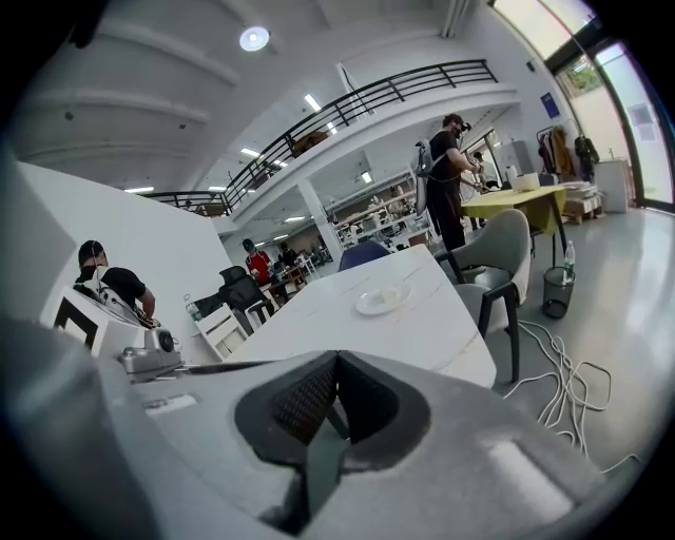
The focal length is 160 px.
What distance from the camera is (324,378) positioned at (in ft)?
0.284

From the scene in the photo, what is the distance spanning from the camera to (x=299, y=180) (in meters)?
2.929

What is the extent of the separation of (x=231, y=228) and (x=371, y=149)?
3.773m

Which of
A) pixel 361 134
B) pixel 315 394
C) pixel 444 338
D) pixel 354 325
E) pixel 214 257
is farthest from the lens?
pixel 361 134

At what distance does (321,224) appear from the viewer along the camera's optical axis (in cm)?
311.0

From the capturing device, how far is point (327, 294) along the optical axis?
2.042ft

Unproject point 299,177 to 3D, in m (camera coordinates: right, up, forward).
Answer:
(-0.798, 1.876, 2.900)

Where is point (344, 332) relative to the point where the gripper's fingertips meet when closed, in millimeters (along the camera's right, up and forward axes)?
(19, -82, 230)

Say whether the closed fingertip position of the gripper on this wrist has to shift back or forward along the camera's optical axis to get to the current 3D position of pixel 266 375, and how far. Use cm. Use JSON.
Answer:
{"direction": "back", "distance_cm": 4.1}

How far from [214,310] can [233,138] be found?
163.15 inches

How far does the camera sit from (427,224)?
2767mm

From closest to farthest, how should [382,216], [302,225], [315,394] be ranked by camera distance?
[315,394] < [382,216] < [302,225]

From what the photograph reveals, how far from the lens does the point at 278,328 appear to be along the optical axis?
511 millimetres

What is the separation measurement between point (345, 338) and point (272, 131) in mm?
4919

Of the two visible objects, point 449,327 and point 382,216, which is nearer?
point 449,327

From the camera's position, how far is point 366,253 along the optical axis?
1.085m

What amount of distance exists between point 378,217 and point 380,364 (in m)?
3.296

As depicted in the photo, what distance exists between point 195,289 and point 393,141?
402.0 centimetres

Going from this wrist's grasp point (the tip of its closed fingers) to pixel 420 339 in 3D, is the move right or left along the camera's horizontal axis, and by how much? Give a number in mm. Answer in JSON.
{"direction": "right", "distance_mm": 134}

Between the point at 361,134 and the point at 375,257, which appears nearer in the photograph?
the point at 375,257

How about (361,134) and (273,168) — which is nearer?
(361,134)

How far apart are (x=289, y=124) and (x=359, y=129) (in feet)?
6.494

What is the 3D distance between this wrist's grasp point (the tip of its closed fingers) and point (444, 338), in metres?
0.193

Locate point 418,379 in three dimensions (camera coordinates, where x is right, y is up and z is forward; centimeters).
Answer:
(3.7, -5.0, 6.1)

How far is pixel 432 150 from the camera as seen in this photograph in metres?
1.159

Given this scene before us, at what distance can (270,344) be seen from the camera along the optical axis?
42.1cm

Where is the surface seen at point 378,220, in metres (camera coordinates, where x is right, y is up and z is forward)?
(0.791, 1.005, 3.081)
